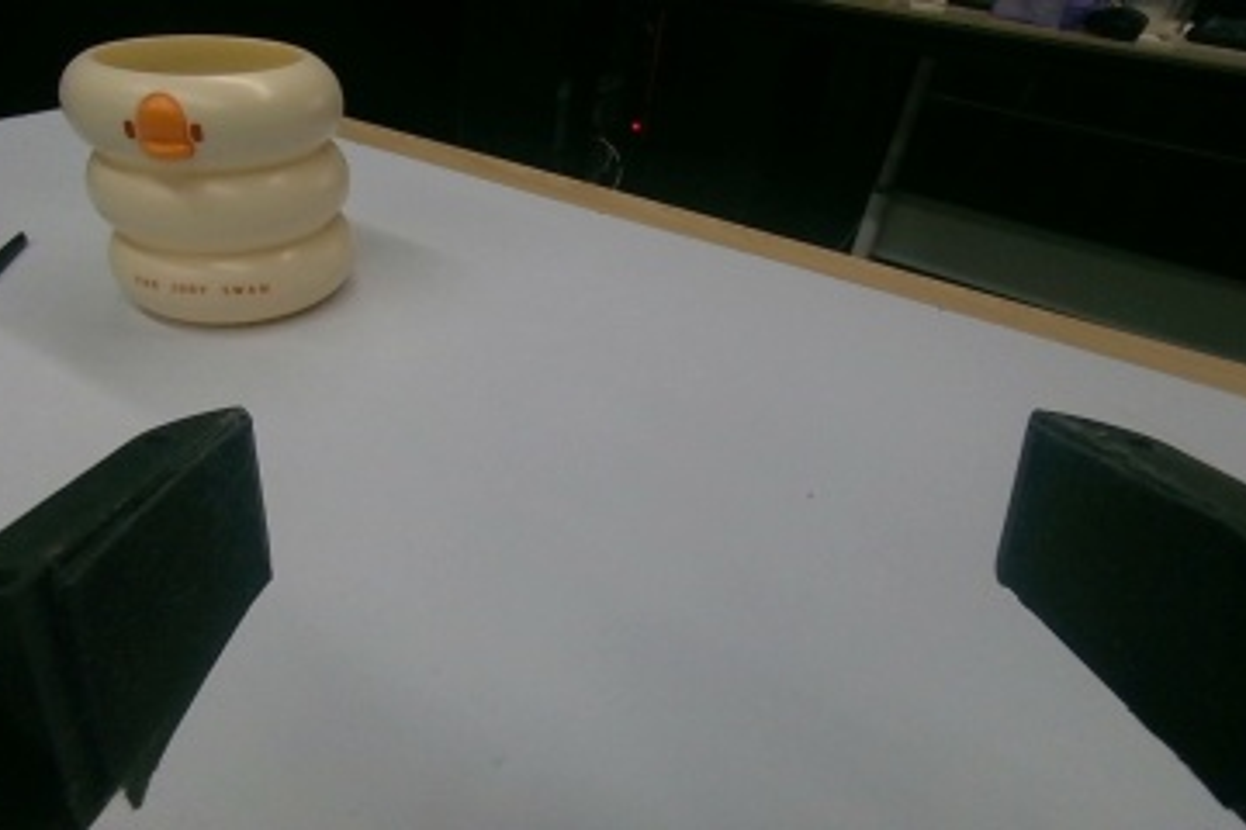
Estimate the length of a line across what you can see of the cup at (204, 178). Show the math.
True size ≈ 9.8 cm
Opposite edges: (89, 189), (347, 166)
Size in the image = sqrt((347 - 89)^2 + (189 - 166)^2) = 259 px
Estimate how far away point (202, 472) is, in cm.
7.3
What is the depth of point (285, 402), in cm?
27.5
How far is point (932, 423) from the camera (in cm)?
29.6
